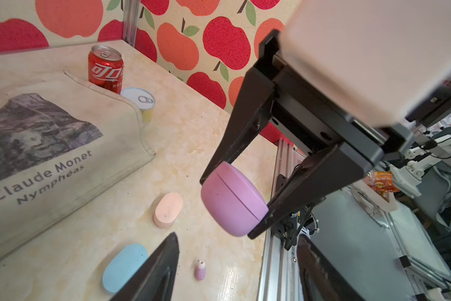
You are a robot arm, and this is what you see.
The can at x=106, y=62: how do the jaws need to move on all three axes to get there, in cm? left 27.7cm, up 4.9cm and forward 35.0cm
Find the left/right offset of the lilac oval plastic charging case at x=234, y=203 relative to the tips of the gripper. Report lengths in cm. left 0.2cm
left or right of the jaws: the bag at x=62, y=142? left
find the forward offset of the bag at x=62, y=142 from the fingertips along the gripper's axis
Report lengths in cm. ~17.7cm
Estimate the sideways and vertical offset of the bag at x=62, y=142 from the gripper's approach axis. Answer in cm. left 26.0cm and down 3.9cm
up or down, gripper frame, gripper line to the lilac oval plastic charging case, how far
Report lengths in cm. up 1.4cm
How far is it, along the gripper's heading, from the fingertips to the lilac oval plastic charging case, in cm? ~1.1cm
